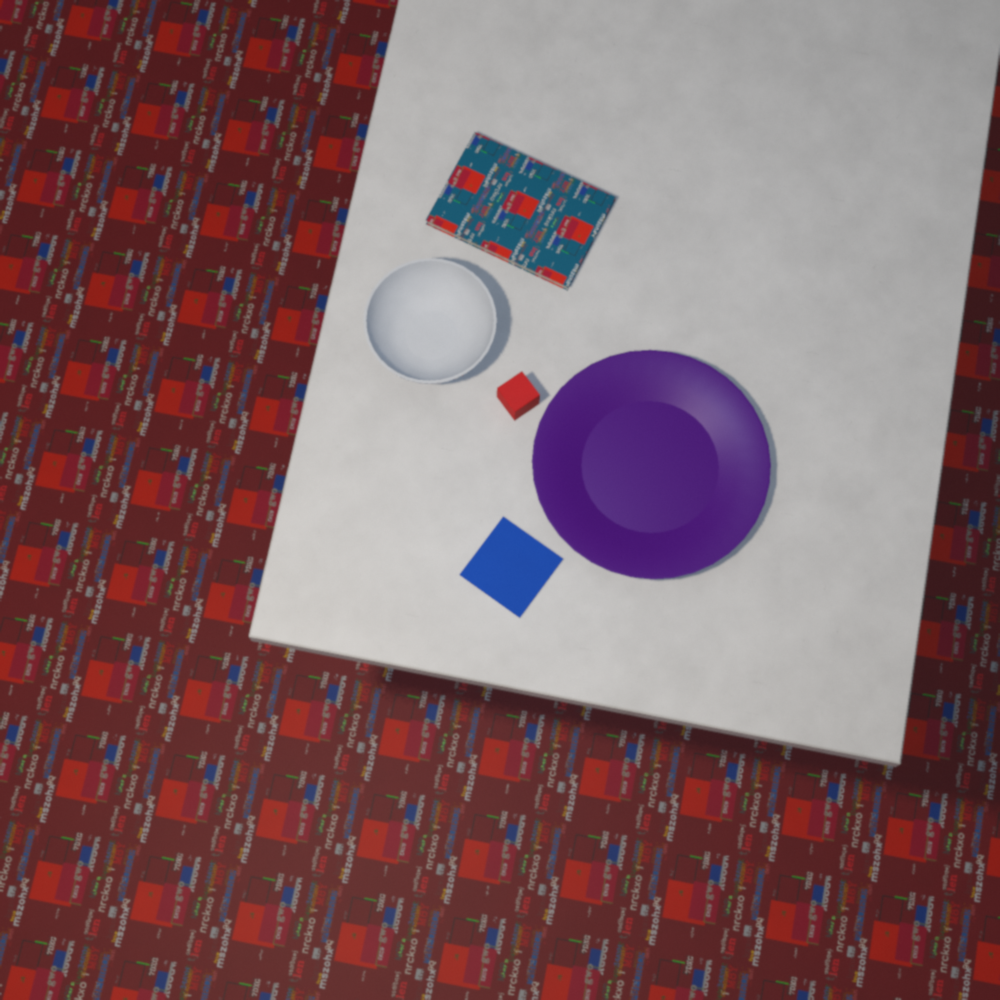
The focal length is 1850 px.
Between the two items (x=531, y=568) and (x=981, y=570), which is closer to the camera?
(x=531, y=568)

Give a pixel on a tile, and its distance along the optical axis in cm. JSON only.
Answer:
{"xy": [511, 567], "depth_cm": 207.3}

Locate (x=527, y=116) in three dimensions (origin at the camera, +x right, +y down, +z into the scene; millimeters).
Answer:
(33, -459, 2220)

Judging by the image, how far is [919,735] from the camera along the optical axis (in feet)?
9.31

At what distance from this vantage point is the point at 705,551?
206.6 centimetres

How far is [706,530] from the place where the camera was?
6.815 ft

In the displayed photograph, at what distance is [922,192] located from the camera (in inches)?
86.47

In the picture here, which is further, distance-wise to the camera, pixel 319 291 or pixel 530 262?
pixel 319 291

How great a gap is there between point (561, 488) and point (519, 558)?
0.303 ft

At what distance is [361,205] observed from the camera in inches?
86.19

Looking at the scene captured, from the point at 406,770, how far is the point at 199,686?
345mm

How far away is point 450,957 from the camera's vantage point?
2.75m

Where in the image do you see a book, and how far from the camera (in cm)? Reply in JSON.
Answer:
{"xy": [520, 210], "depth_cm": 217.5}

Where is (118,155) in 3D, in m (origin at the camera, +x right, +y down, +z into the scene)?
(-0.635, -0.574, 3.087)

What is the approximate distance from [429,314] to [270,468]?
2.826 ft

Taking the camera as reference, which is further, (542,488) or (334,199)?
(334,199)

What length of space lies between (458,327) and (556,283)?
127 mm

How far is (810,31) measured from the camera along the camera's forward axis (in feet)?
7.38

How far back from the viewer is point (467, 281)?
6.970ft
